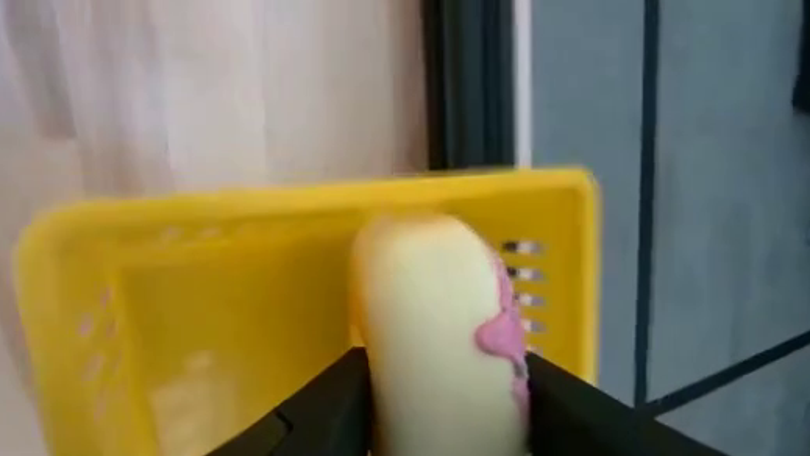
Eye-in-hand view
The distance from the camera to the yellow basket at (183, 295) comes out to 5.0 in.
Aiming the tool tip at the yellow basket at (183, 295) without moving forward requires 2.5 in left and 0.3 in up.
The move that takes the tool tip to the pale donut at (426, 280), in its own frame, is 0.2 in left, 1.0 in up and 0.6 in back.
